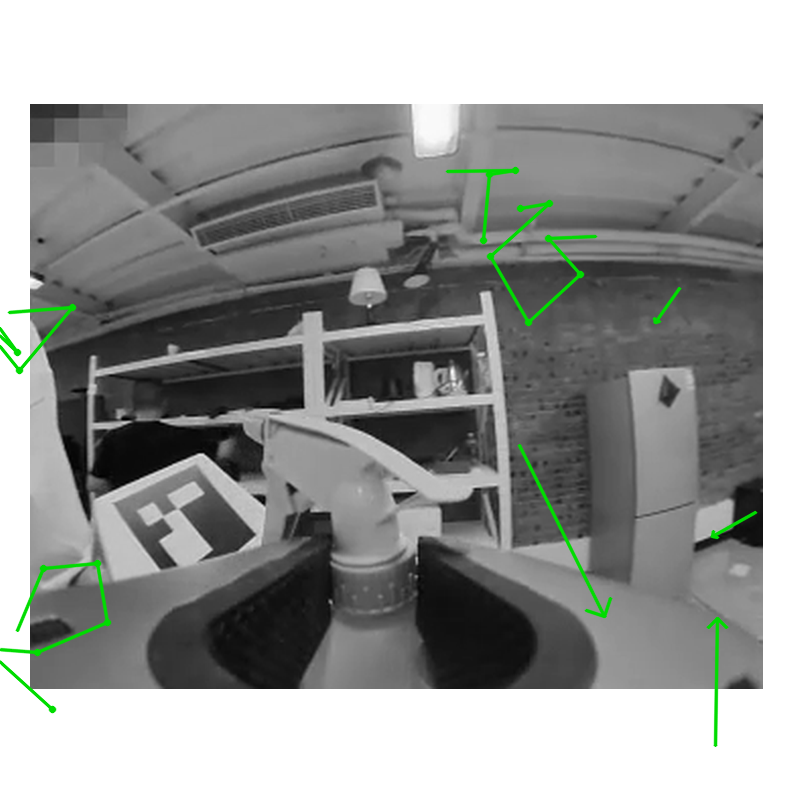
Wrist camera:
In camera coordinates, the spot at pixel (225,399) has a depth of 8 ft.
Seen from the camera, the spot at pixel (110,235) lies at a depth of 5 ft.
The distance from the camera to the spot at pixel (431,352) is 8 ft.
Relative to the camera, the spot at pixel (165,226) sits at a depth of 5 ft.
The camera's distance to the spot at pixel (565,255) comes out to 7 ft.
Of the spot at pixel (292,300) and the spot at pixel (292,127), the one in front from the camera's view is the spot at pixel (292,127).
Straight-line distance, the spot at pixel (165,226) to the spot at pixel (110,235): 2 ft.
